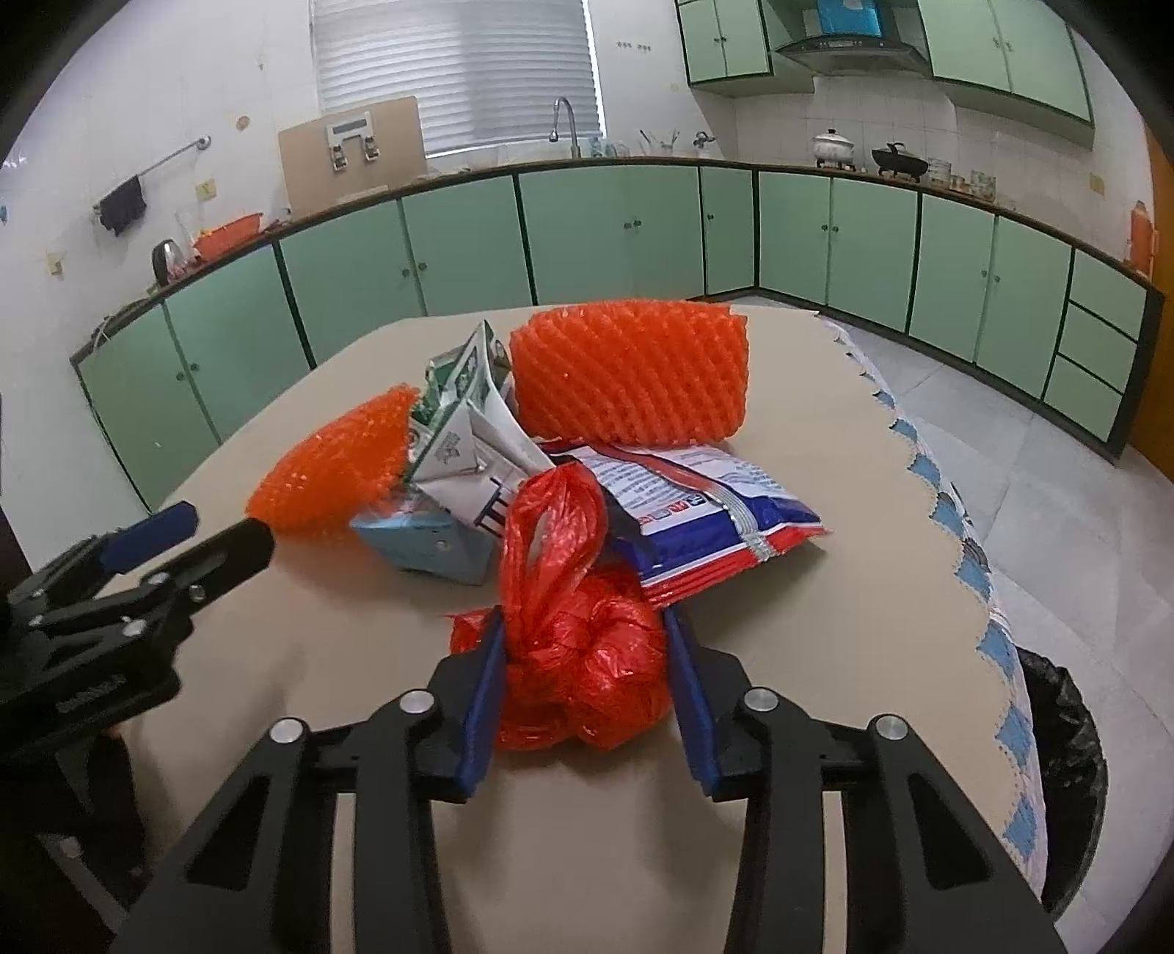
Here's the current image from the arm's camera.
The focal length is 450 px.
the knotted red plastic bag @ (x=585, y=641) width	0.037 m
